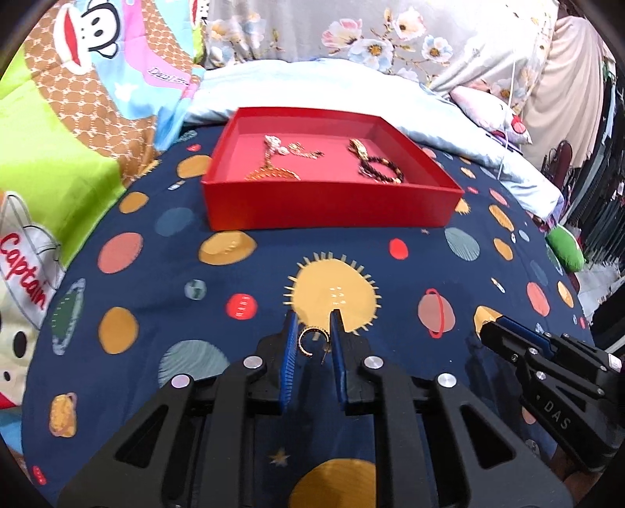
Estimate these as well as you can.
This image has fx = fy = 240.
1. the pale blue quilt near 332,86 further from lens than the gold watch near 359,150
yep
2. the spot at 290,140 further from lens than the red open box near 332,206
yep
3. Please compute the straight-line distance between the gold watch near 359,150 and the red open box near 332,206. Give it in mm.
178 mm
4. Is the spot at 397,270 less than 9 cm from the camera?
nope
